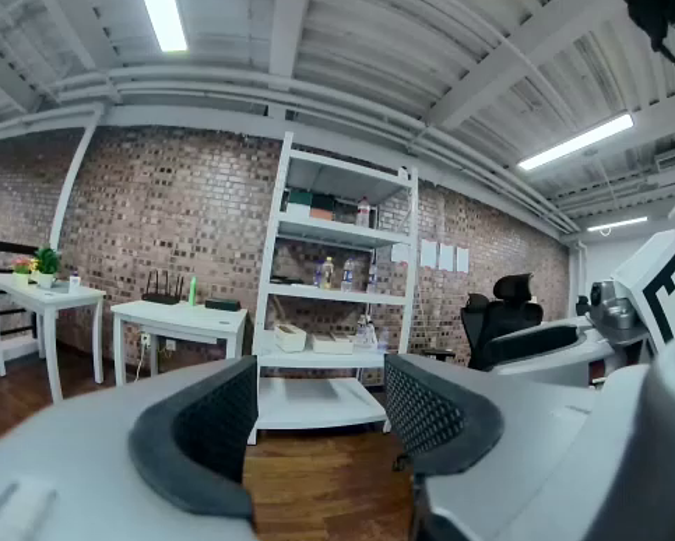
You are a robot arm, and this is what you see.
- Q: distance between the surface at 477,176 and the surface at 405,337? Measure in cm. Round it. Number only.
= 238
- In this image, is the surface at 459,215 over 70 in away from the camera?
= yes
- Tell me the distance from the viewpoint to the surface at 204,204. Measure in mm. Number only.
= 1576
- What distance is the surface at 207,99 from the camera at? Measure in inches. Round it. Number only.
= 59
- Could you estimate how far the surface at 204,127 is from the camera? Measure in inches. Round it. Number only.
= 61
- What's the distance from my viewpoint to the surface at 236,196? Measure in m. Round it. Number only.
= 1.67
